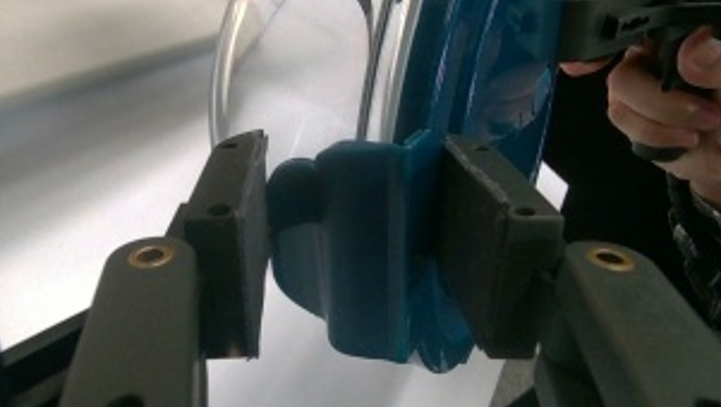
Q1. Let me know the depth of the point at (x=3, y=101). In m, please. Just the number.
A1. 0.238

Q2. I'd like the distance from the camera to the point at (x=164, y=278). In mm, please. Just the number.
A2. 69

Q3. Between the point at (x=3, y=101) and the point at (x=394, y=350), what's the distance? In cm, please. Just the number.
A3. 23.4

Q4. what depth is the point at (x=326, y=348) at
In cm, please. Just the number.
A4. 28.5

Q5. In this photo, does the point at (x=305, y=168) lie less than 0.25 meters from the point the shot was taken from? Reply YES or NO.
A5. YES.

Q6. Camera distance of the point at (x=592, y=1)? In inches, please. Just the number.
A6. 7.1

